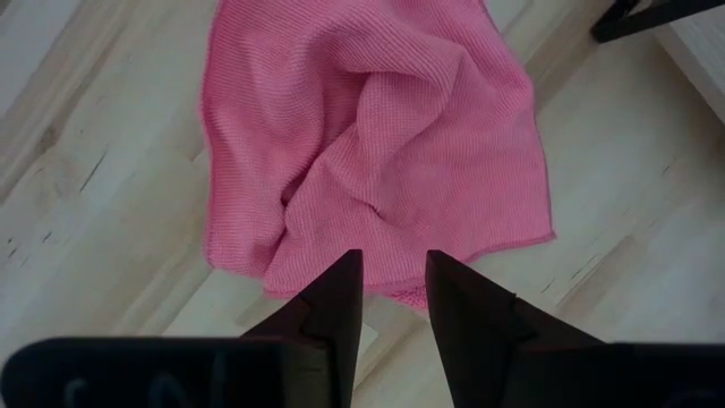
Distance of the pink cloth located at 374,135 from the lens?
A: 191mm B: 325mm C: 112mm D: 553mm
-> A
Between the pink cloth located at 374,135 and point 469,388, how far is it?
A: 308mm B: 206mm C: 138mm
-> C
Which is nearer to us in this shot, point 469,388 or point 70,75?
A: point 469,388 B: point 70,75
-> A
Depth to point 370,136, please.
A: 360mm B: 191mm C: 679mm
-> B
Judging from the image, how far is point 537,187 from point 155,309?
A: 144mm B: 457mm C: 813mm D: 257mm
-> D
What depth would a depth sensor at the camera report for point 71,300?
A: 377mm B: 78mm C: 132mm D: 223mm
-> D
